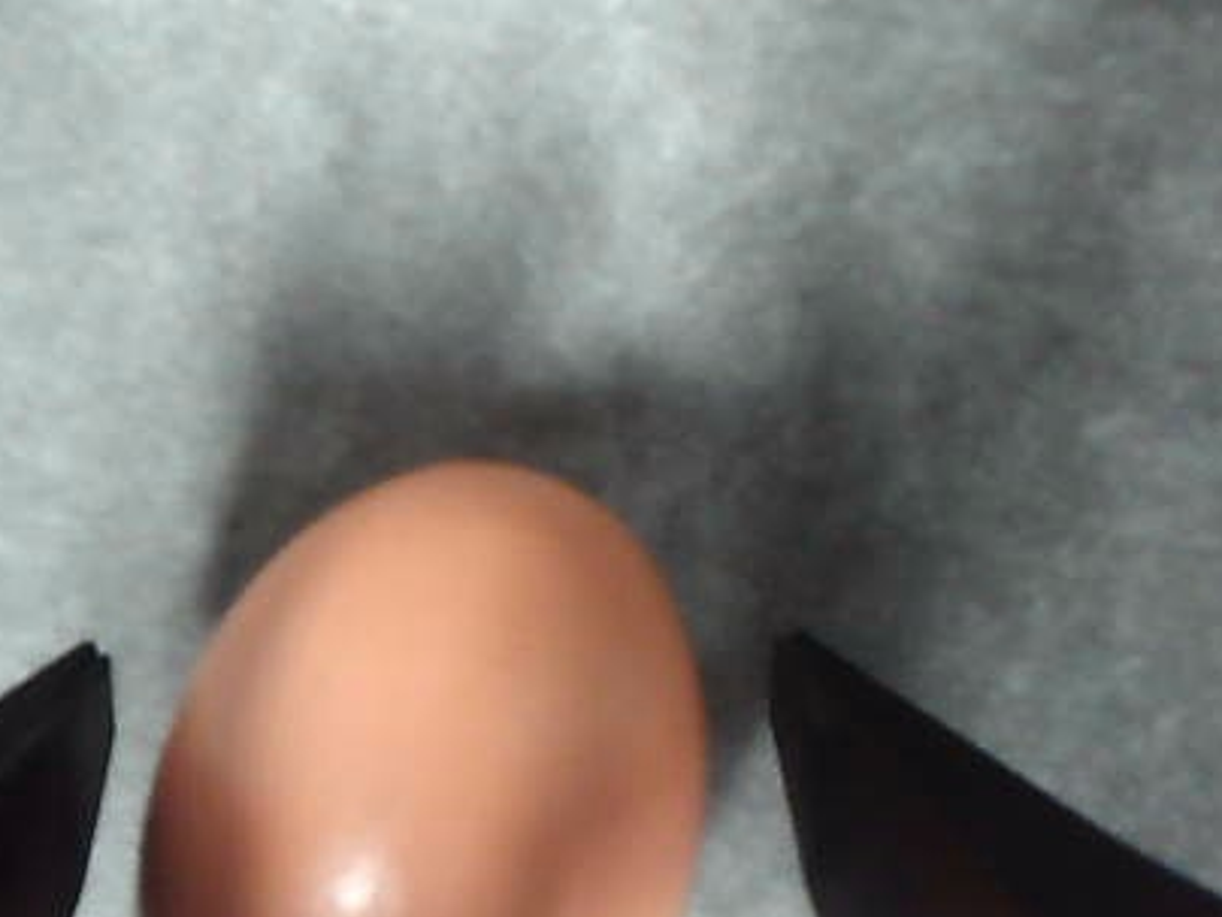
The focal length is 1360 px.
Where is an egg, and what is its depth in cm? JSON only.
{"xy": [424, 821], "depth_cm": 9.3}
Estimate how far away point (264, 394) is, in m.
0.135
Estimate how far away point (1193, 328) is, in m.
0.119
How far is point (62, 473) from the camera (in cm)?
13.9
